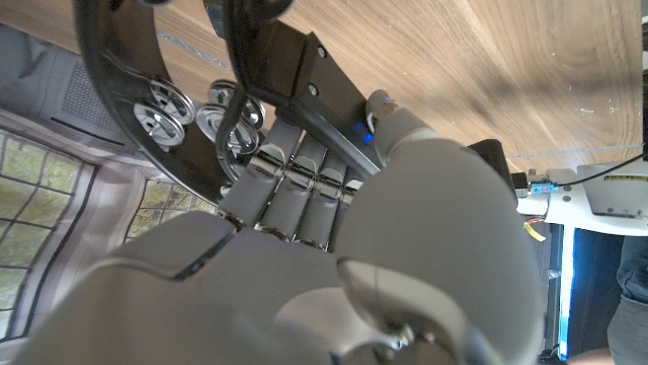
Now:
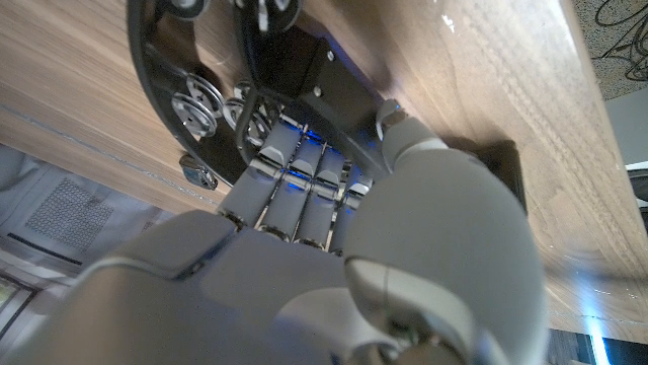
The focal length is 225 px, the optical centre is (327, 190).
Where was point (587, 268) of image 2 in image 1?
[580, 76]
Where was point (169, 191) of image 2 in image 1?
[185, 59]
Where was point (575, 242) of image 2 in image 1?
[576, 40]
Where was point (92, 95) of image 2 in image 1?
out of view
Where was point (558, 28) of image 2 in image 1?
out of view
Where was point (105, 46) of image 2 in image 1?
out of view
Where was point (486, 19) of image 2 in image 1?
out of view
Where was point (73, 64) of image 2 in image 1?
out of view
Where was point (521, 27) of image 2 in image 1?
out of view
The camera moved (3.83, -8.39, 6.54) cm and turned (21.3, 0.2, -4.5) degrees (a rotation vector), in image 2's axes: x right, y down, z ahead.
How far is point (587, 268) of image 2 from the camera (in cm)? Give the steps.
In image 1: (580, 76)
Lens distortion: small, but non-square pixels can throw off triangulation
Depth: about 27.6 cm
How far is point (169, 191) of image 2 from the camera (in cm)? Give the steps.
In image 1: (185, 59)
Lens distortion: small, but non-square pixels can throw off triangulation
Depth: about 43.7 cm
